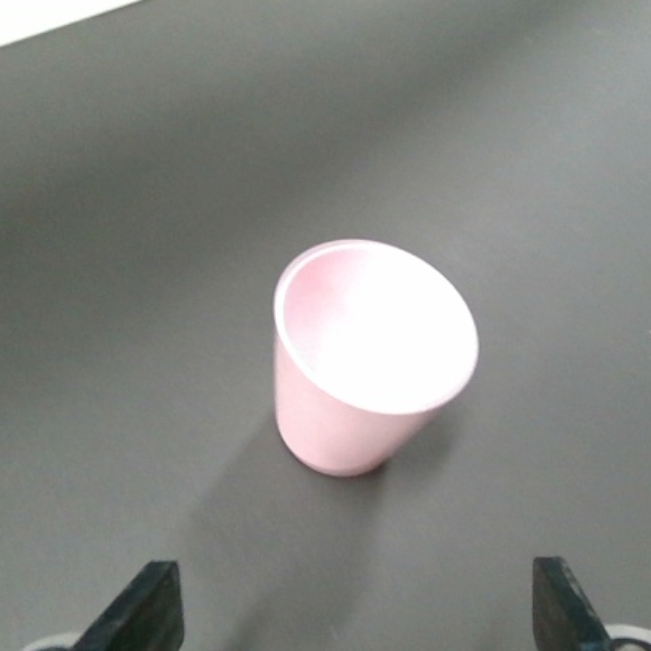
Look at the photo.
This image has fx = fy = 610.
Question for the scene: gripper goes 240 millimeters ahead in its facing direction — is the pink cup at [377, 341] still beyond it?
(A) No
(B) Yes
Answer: A
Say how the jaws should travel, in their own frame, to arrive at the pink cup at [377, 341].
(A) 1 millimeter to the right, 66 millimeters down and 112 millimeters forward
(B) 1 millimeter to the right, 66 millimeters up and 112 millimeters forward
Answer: B
